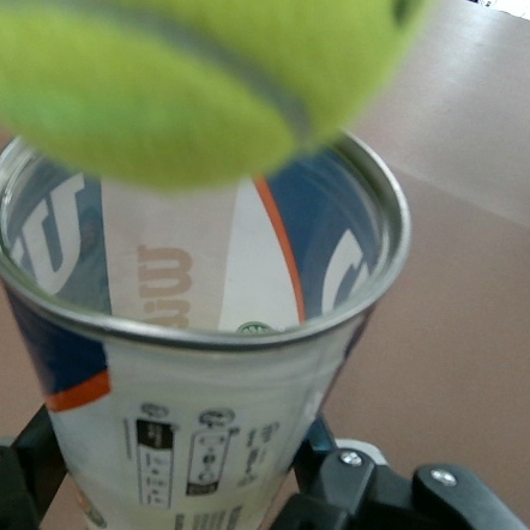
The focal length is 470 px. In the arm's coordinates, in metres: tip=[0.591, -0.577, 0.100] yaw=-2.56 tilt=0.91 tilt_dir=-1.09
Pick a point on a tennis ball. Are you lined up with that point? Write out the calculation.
Tennis ball: pixel (156, 71)
Where the gripper would land if it went straight down: (183, 425)
Gap right in the image ≈ -0.014 m
Gap up in the image ≈ -0.001 m
Image right, in the arm's axes = (cos(yaw), sin(yaw)) = (cos(-2.56), sin(-2.56)) = (-0.836, -0.549)
Image up, in the arm's axes = (-sin(yaw), cos(yaw)) = (0.549, -0.836)
Move = gap right · image right + gap up · image up = -0.014 · (-0.836, -0.549) + (-0.001) · (0.549, -0.836) = (0.011, 0.009) m
Goal = tip + move = (0.591, -0.577) + (0.011, 0.009) = (0.602, -0.568) m
Distance to move = √(0.011² + 0.009²) = 0.014 m
Lined up (within 0.02 m)? 0.014 < 0.02, so yes
